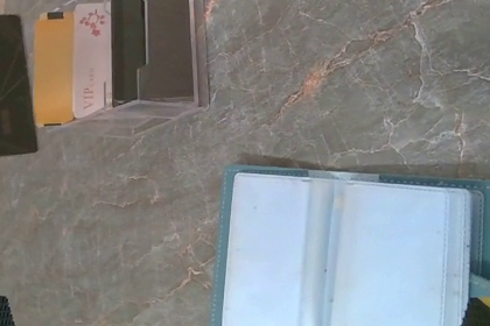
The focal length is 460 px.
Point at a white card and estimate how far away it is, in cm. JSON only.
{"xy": [93, 90], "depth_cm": 33.0}
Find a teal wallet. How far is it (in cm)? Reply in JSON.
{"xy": [467, 214], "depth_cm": 17.7}
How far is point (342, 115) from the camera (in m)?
0.240
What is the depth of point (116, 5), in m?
0.328
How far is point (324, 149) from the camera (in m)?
0.245
